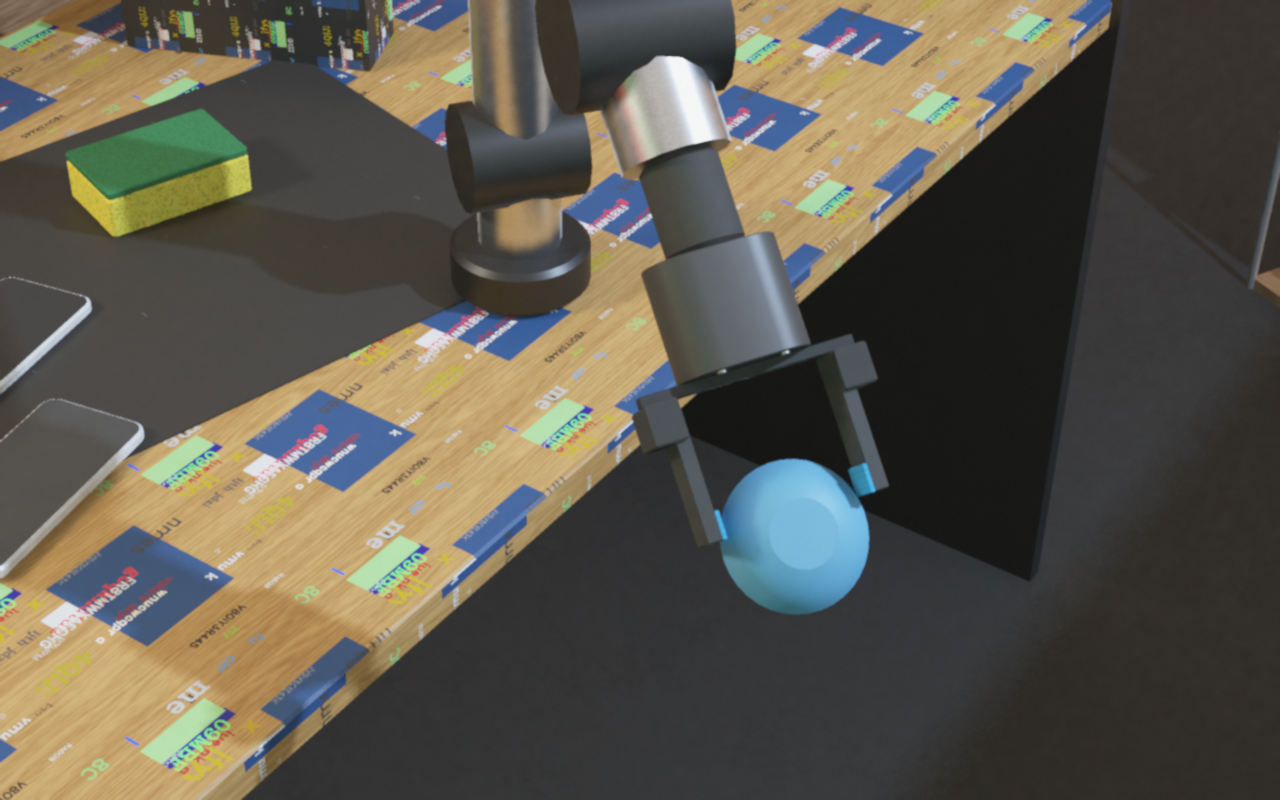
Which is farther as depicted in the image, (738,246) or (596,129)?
(596,129)

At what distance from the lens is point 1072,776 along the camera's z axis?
81.76 inches

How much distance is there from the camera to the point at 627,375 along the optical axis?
144.7 cm

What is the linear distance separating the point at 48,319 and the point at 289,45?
40.0cm

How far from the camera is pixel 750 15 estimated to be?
186.4 cm

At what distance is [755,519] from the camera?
41.99 inches

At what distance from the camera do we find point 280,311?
4.919ft

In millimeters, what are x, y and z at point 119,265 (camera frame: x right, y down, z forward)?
(-371, -96, 1542)

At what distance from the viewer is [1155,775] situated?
2.079 metres

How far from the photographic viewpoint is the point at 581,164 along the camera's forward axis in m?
1.449

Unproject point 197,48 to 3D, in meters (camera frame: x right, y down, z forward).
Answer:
(-0.367, -0.292, 1.795)

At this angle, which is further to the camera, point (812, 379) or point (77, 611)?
point (812, 379)

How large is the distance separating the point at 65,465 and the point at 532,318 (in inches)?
13.21

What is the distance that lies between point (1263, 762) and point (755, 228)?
86.4cm

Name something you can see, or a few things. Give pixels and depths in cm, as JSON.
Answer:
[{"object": "bowl", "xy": [794, 536], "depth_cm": 106.7}]

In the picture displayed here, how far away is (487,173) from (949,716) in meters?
0.939

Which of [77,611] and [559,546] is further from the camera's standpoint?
[559,546]

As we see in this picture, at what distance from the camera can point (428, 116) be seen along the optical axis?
5.642 feet
